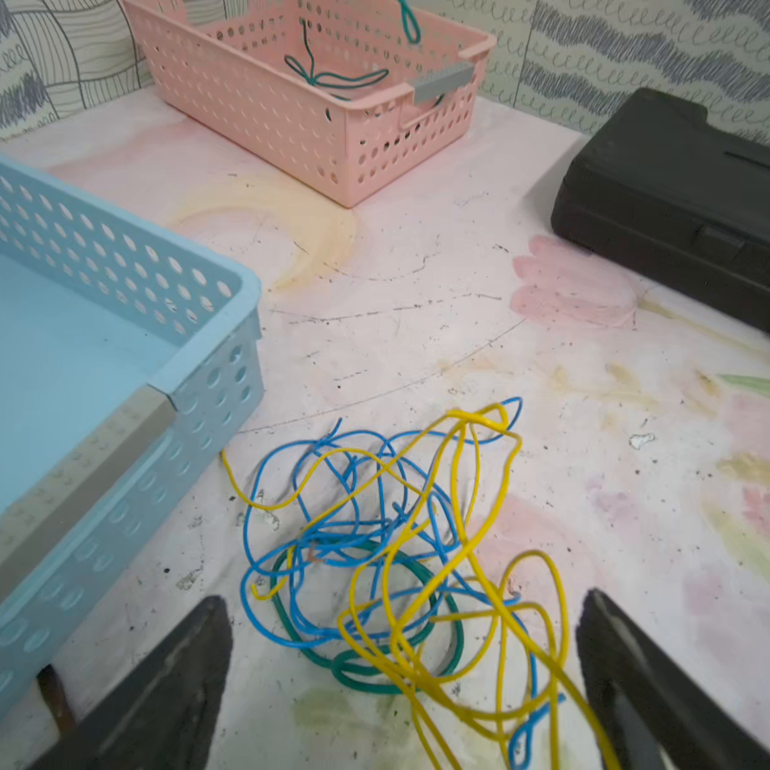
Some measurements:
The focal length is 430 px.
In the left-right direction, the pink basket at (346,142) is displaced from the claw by 43 millimetres to the left.
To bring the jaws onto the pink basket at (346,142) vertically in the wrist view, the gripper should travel 87 millimetres up.
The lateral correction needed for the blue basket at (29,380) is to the left.
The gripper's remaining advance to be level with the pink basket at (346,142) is 296 millimetres.
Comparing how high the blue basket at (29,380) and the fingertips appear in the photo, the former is higher.
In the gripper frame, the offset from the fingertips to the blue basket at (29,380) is 210 millimetres to the left, 24 millimetres down and 153 millimetres forward.
